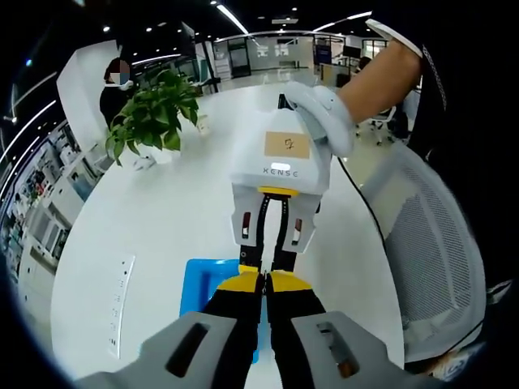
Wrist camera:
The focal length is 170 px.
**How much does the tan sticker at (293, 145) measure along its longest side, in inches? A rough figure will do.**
Approx. 1 inch

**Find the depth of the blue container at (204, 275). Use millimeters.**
Approx. 285 millimeters

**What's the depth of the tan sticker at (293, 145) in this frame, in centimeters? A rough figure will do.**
Approx. 9 centimeters

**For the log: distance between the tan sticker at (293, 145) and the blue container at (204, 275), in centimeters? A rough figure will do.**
Approx. 29 centimeters

